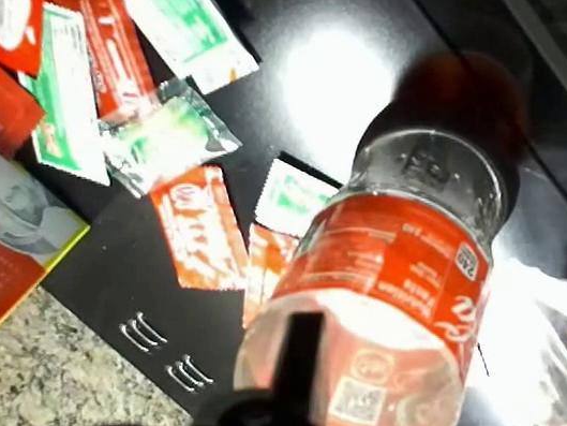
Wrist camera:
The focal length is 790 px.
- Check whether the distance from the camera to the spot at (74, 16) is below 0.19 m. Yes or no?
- no
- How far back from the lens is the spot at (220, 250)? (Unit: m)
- about 0.439 m
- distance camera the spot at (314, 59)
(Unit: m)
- about 0.355 m
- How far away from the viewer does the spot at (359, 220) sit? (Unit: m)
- about 0.255 m
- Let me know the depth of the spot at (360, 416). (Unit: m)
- about 0.227 m
